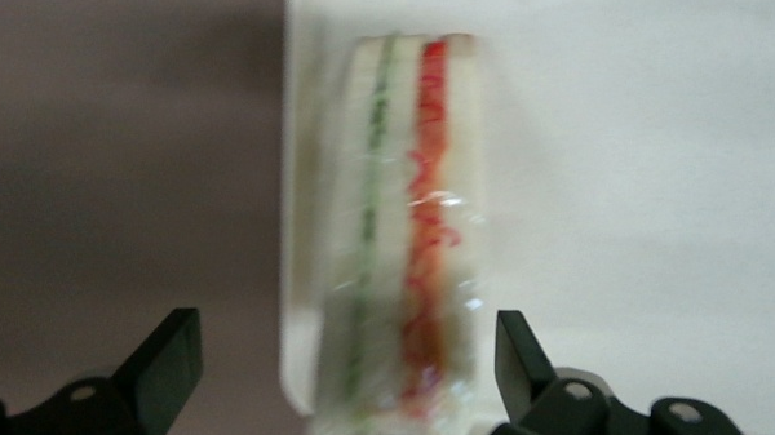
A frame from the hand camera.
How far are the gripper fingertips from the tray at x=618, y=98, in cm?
14.4 centimetres
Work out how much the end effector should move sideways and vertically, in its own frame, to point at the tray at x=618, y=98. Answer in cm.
right by 11.1 centimetres, up by 6.8 centimetres
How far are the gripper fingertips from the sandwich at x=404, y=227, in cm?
3.4 centimetres
